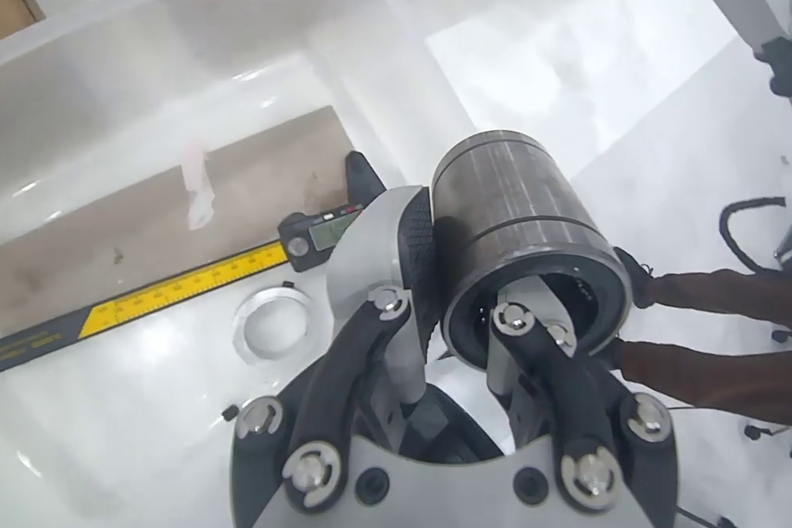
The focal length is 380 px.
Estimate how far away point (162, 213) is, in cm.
21.0
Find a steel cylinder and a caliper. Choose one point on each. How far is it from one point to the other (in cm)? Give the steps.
Steel cylinder: pixel (522, 243), depth ≈ 9.9 cm
Caliper: pixel (152, 291), depth ≈ 20.1 cm
Gap across the image ≈ 18.6 cm
Depth gap = 20.1 − 9.9 = 10.2 cm
Distance = √(gap across the image² + depth gap²) = √(18.6² + 10.2²) = 21.2 cm
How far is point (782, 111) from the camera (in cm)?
198.7
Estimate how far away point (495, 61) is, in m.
0.319
